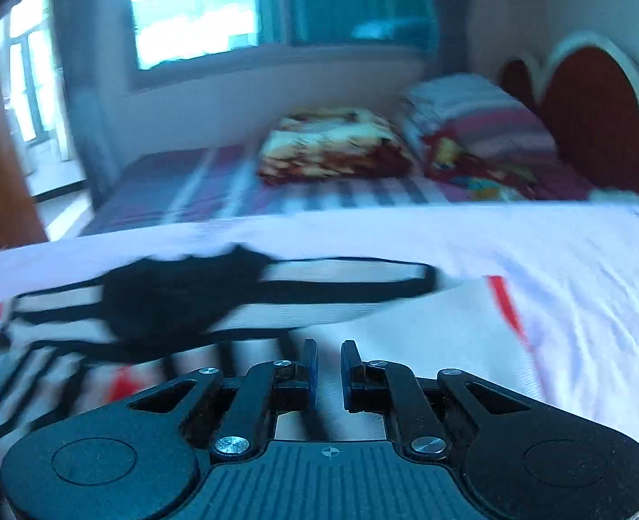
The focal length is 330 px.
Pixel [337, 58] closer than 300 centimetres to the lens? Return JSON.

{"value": true}

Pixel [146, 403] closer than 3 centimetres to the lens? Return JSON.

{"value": false}

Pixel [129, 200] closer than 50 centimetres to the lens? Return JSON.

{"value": false}

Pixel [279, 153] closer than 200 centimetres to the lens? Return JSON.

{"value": true}

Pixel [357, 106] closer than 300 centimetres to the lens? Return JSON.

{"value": true}

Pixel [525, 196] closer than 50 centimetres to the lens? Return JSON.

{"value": false}

